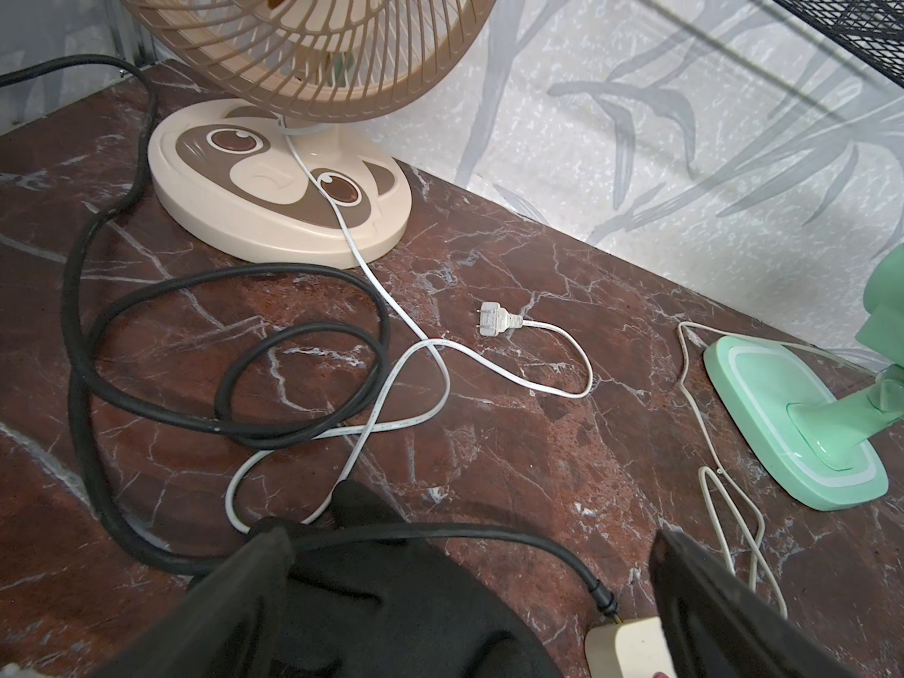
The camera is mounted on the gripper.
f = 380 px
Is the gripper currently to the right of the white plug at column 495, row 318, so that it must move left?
no
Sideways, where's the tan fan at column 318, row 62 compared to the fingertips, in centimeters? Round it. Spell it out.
left nine centimetres
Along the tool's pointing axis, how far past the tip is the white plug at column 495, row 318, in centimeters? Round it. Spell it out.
twenty-four centimetres
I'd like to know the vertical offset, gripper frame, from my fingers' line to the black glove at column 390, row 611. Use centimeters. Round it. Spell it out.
down eleven centimetres
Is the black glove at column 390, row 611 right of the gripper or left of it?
left
